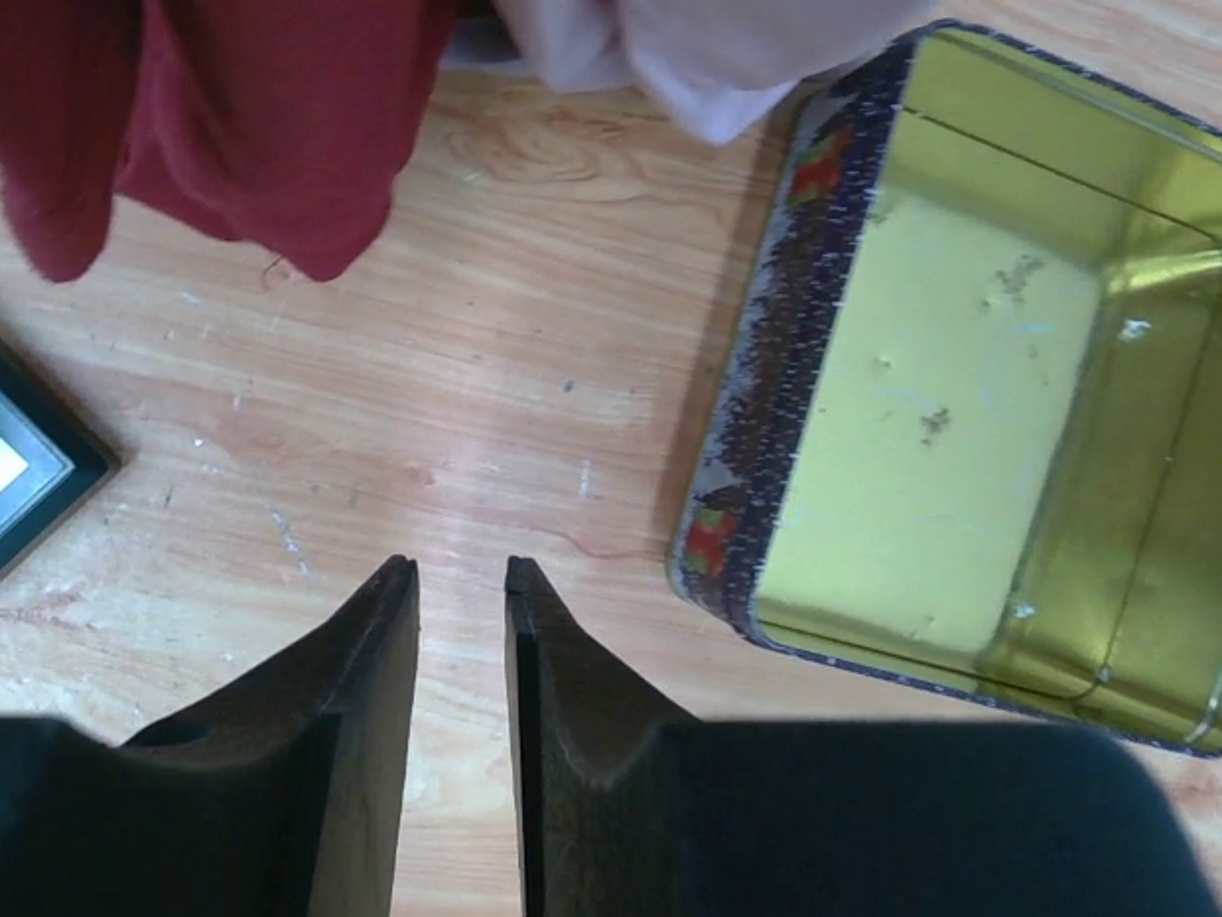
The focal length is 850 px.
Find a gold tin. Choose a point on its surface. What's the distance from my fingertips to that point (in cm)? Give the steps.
Where the fingertips would meet: at (460, 579), depth ≈ 14.9 cm
Gold tin: at (1027, 375), depth ≈ 28.6 cm
Forward = object depth − fingertip depth = 28.6 − 14.9 = 13.7 cm
Right of the fingertips ≈ 18.7 cm
Down from the fingertips ≈ -5.1 cm
Straight-line distance = √(forward² + right² + down²) = √(13.7² + 18.7² + (-5.1)²) = 23.7 cm
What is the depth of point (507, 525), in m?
0.26
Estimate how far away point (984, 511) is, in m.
0.29
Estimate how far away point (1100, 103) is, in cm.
23.1
